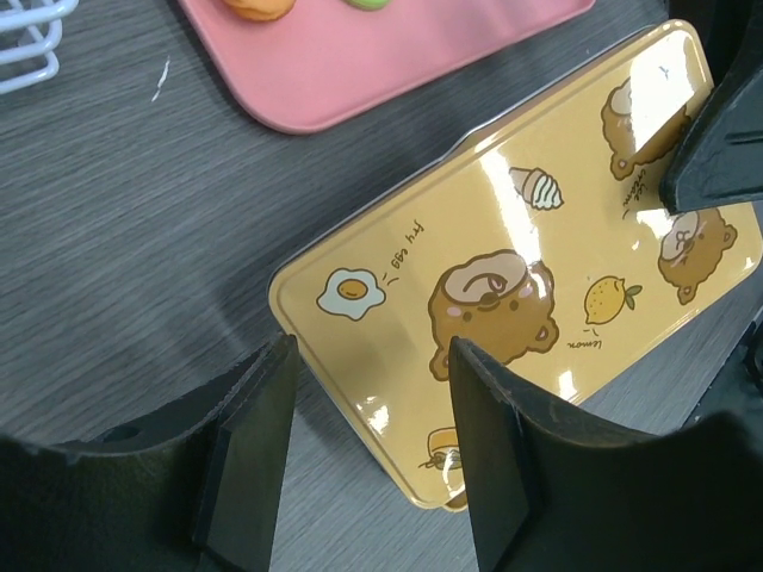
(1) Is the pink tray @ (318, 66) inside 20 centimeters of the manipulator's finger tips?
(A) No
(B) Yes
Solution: B
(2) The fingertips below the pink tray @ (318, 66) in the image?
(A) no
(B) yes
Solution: B
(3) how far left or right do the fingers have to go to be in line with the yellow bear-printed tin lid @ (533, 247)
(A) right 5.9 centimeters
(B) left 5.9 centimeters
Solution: A
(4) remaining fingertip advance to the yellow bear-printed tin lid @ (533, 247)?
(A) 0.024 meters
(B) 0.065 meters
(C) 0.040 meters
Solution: C
